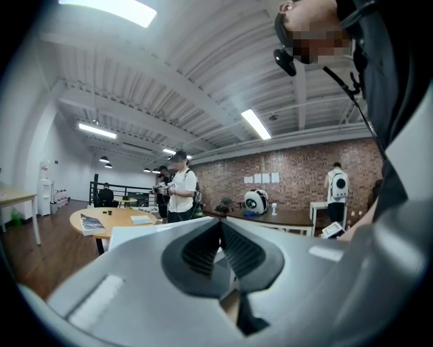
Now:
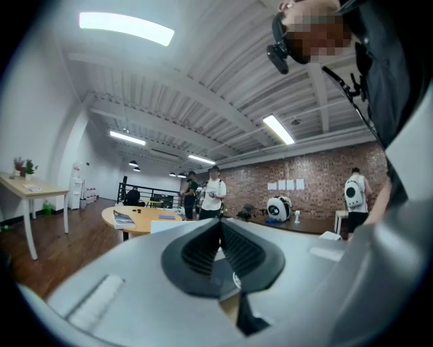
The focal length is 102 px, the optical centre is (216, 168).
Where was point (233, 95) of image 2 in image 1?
[212, 87]
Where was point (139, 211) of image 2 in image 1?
[109, 212]
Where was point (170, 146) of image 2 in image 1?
[143, 139]
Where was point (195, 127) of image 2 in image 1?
[171, 119]
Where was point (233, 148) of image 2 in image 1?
[209, 141]
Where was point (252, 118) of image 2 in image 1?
[229, 112]
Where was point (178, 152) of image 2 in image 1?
[152, 145]
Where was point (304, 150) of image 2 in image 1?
[280, 146]
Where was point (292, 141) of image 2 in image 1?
[269, 137]
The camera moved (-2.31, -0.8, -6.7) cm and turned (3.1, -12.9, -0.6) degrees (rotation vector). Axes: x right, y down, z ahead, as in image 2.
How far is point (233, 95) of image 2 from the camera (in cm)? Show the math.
Same point in image 1: (212, 87)
Lens distortion: too large to triangulate
Depth ≈ 166.4 cm
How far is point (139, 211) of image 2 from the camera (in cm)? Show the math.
Same point in image 1: (109, 212)
Lens distortion: too large to triangulate
Depth ≈ 110.0 cm
